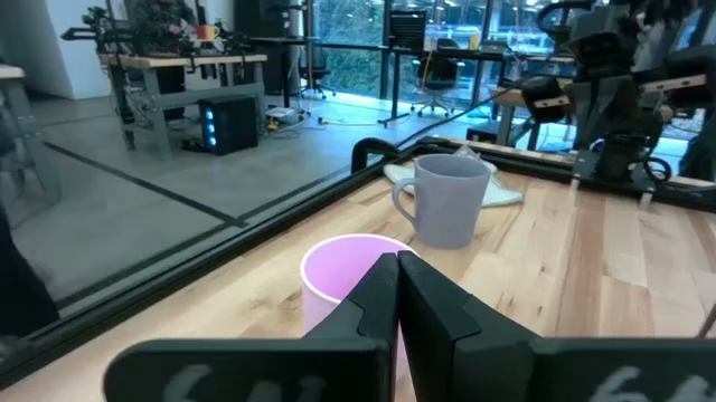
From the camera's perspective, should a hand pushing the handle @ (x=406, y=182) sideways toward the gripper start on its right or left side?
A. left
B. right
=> B
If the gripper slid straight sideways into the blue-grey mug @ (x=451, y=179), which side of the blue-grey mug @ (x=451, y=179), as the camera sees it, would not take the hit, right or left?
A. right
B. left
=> A
